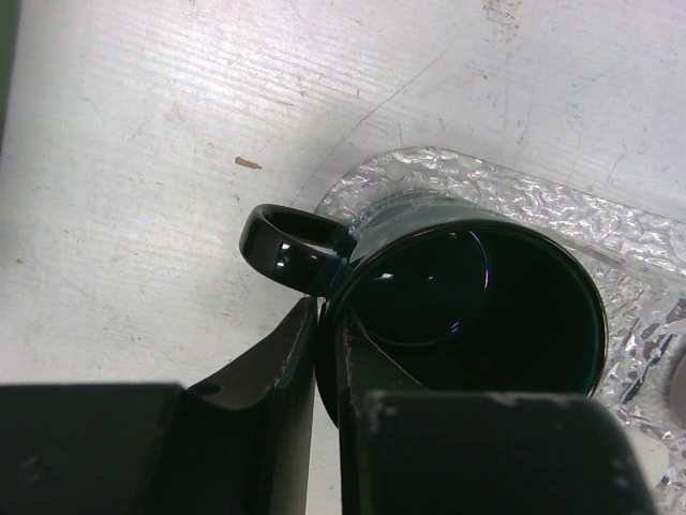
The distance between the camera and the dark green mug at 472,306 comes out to 0.196 m.
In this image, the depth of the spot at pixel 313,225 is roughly 0.176 m.
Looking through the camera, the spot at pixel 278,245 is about 0.140 m away.
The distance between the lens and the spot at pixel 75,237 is 0.203 m.
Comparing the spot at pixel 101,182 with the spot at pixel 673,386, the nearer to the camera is the spot at pixel 101,182.
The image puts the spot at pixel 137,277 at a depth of 0.210 m.
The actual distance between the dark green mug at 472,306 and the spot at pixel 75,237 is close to 0.193 m.
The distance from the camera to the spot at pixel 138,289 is 0.211 m.
